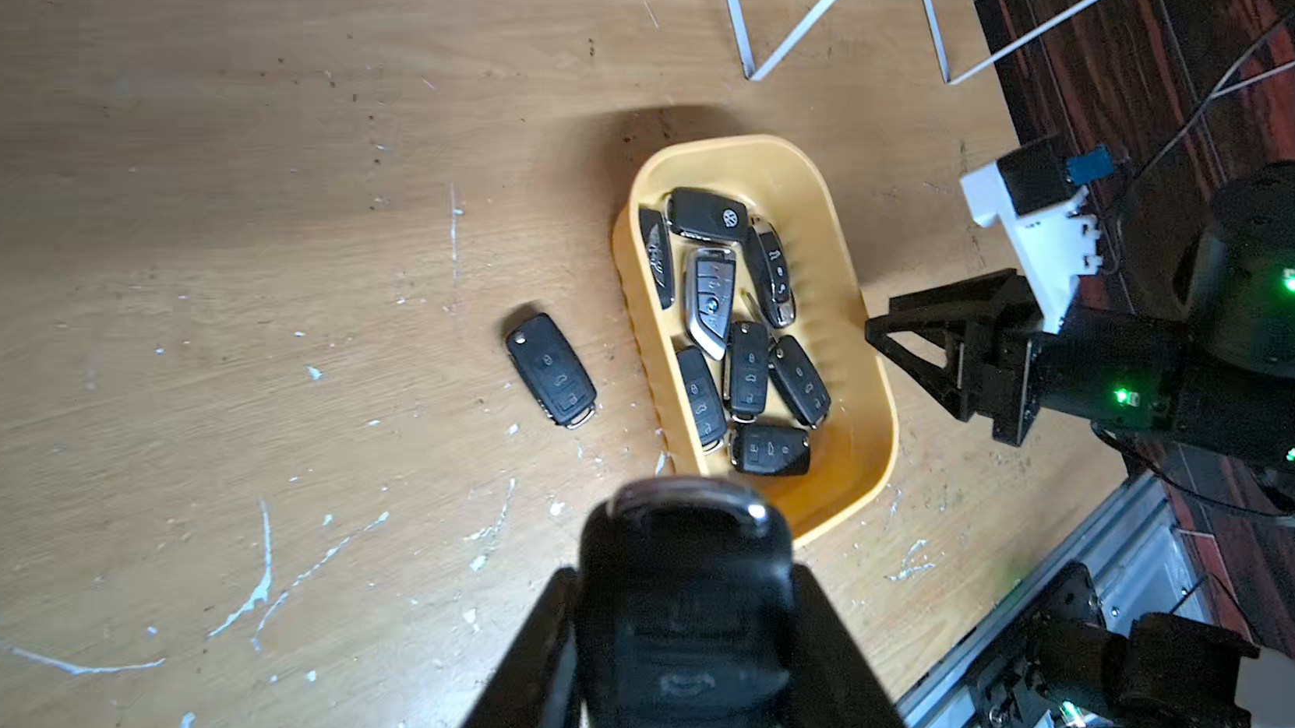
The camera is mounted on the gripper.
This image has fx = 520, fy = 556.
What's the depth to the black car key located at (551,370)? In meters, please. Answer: 0.321 m
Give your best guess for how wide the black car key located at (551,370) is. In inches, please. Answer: 1.3 in
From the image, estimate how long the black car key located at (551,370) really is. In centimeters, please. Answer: 6.9 cm
